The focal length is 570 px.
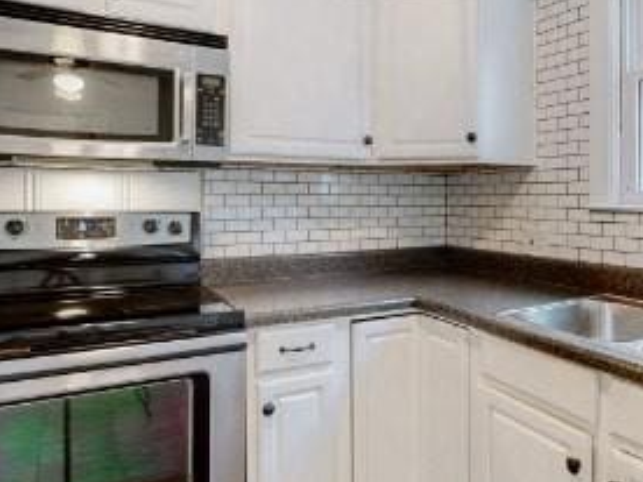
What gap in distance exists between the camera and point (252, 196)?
2462 mm

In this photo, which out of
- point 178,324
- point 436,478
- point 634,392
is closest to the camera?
point 634,392

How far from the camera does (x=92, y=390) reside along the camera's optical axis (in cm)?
161

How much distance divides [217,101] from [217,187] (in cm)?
49

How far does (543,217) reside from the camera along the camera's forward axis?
228 centimetres

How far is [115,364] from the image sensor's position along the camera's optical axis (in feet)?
5.31

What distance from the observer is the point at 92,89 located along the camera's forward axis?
6.02 feet

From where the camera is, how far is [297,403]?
188cm

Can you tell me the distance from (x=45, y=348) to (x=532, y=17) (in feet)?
7.00

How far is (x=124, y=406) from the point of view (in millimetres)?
1660

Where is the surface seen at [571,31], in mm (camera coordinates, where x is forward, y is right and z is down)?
(2102, 1009, -841)

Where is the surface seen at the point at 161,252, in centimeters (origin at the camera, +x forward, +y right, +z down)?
(222, -57, 3)

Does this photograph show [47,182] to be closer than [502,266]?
Yes

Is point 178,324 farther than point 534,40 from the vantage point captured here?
No

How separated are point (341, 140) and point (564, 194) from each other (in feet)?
3.05

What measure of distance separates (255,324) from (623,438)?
1.05 meters

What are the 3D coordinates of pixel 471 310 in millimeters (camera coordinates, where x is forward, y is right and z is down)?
(1754, 481, 215)

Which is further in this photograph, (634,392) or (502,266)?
(502,266)

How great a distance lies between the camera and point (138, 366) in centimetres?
165

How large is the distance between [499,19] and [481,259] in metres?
1.08

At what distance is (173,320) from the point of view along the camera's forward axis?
1686 millimetres

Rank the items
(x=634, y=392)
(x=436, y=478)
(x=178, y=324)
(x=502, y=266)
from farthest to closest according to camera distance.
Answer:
(x=502, y=266) → (x=436, y=478) → (x=178, y=324) → (x=634, y=392)

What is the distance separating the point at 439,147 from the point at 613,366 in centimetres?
122
